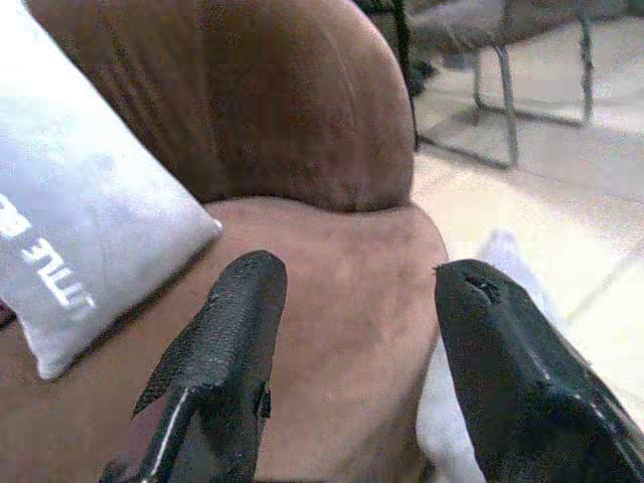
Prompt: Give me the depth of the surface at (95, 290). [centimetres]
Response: 42.9cm

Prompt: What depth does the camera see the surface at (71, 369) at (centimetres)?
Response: 44.4cm

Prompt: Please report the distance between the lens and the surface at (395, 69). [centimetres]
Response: 51.2cm

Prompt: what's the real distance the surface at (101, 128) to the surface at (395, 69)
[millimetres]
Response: 357mm

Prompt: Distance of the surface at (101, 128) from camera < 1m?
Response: yes

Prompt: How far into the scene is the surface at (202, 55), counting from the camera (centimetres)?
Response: 61.9cm

